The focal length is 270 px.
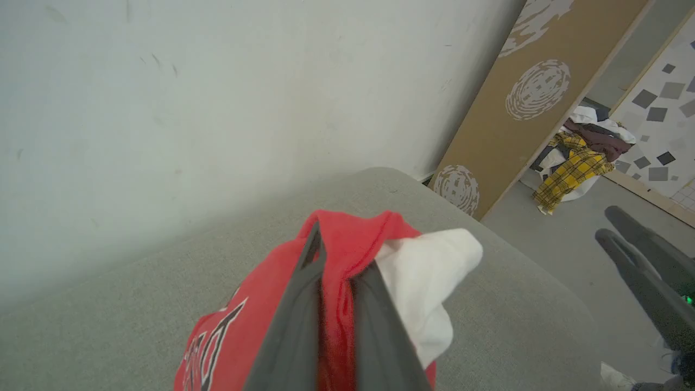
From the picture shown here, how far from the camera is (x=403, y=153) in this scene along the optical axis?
0.779 metres

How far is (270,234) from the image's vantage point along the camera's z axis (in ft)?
1.320

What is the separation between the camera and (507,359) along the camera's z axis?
328 mm

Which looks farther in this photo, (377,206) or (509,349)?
(377,206)

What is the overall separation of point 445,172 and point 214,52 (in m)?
0.914

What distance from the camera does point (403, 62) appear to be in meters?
0.540

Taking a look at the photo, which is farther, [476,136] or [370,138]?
[476,136]

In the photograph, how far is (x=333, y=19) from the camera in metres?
0.396

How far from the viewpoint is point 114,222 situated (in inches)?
15.41

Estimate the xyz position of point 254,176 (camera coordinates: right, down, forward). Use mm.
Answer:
(-168, -23, 499)

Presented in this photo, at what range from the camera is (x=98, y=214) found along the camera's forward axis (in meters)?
0.369

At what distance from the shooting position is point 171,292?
0.301 meters

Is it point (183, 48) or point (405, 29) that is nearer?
point (183, 48)

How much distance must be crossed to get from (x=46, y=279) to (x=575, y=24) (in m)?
1.093

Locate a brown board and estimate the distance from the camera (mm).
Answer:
[522,109], 726 mm

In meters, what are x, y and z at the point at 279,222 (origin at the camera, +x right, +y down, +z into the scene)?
(-0.104, 0.054, 0.427)

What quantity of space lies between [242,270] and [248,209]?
0.715ft

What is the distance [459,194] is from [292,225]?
2.655ft
